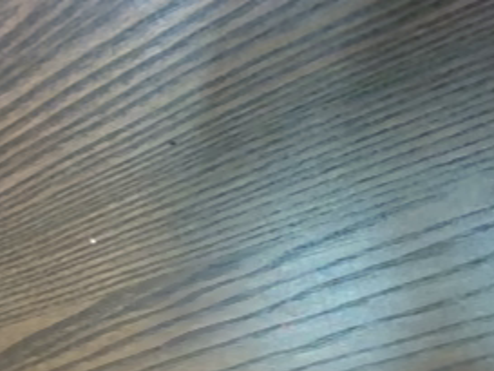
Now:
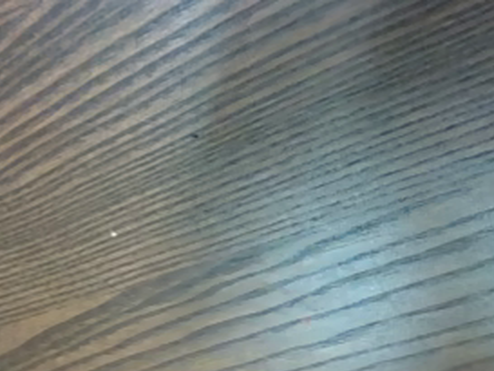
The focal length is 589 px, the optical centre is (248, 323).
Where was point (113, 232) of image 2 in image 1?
[92, 239]
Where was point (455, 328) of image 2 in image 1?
[433, 332]
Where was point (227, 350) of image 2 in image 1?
[208, 355]
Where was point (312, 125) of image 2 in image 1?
[288, 132]
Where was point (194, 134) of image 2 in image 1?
[172, 142]
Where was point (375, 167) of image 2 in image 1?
[351, 173]
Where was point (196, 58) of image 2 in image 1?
[172, 66]
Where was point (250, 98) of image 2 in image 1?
[227, 106]
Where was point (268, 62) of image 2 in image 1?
[244, 70]
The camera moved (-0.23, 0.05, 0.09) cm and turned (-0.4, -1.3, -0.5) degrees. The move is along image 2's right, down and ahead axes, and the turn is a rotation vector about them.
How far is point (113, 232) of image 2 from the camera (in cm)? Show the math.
Same point in image 1: (92, 239)
Lens distortion: small
With the camera's turn undone = (92, 239) rotated by (0.4, 1.3, 0.5) degrees = (107, 234)
Parallax in x = 107 - 113 = -6 px, too small to triangulate
Depth by eye ≈ 20.2 cm
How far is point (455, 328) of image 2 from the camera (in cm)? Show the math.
Same point in image 1: (433, 332)
Lens distortion: small
With the camera's turn undone = (433, 332) rotated by (0.4, 1.3, 0.5) degrees = (448, 330)
Parallax in x = 448 - 455 = -7 px, too small to triangulate
Depth by eye ≈ 20.2 cm
